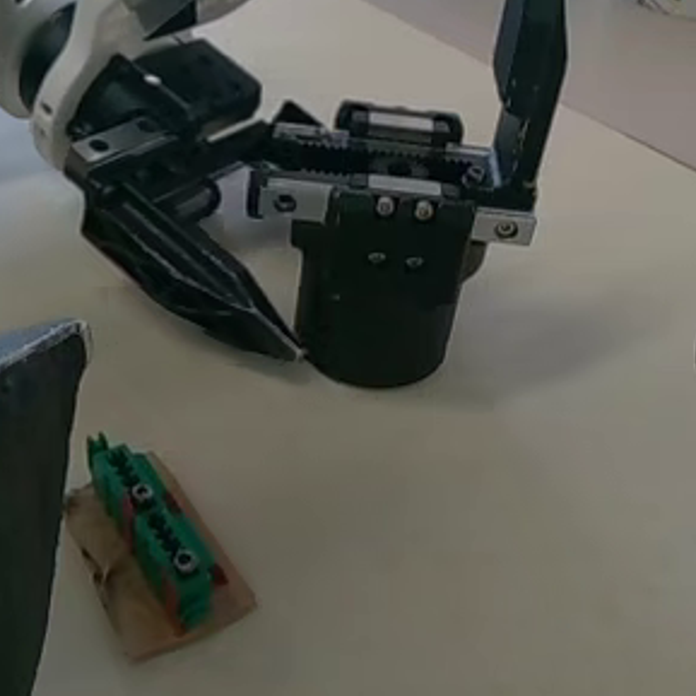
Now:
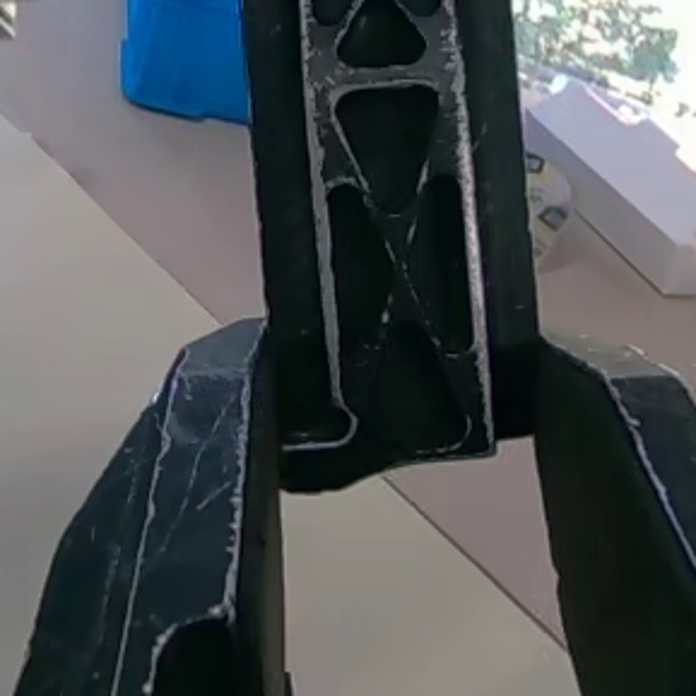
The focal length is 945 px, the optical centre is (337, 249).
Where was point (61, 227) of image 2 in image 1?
[331, 6]
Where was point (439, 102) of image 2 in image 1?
moved
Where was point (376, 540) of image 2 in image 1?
[618, 155]
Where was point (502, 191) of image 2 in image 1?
moved
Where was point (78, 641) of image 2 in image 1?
on the gripper
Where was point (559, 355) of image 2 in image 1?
on the gripper
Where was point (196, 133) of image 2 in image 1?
out of view
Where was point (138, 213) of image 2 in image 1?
out of view
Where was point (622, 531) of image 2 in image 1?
on the gripper
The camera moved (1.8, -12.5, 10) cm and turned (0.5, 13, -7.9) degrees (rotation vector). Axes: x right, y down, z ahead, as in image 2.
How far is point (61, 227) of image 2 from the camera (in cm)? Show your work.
Same point in image 1: (331, 6)
Lens distortion: small
With the camera's turn undone = (331, 6) rotated by (-0.5, -13, 7.9) degrees = (148, -4)
Parallax in y = -4 − 227 = -231 px
Pixels from centre = -4 − 249 = -253 px
Depth = (focal length × move down − pixels from centre × move ahead) / parallax = (945 × (-12.5) − (-253) × 10) / (-231) = (-11812.5 − (-2530)) / (-231) = -9282.5 / (-231) = 40.2 cm
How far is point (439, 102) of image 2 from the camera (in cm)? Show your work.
Same point in image 1: it moved, so can't triangulate
Depth by eye ≈ 9.4 cm
